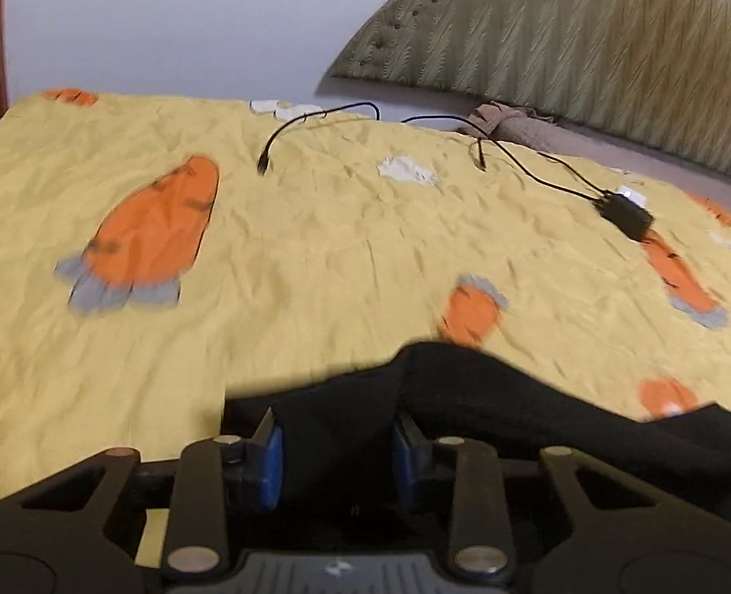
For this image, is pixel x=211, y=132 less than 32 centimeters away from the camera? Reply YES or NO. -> NO
